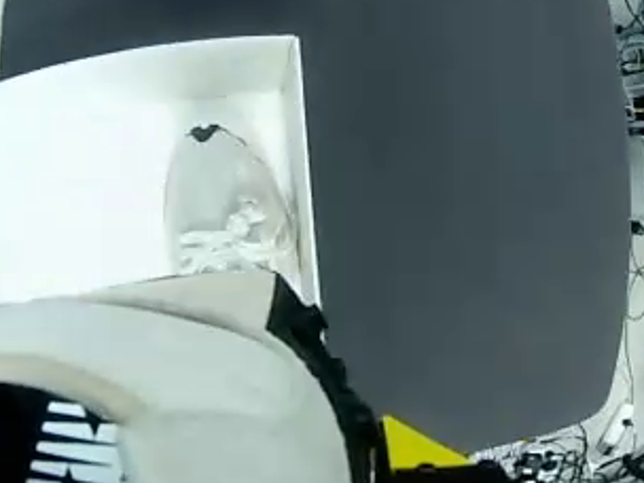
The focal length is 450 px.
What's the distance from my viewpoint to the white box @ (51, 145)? It's roughly 0.365 m from the lens.
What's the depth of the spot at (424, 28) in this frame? The camera is 0.402 m from the spot at (424, 28).
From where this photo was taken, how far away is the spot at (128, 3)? 0.365 m.
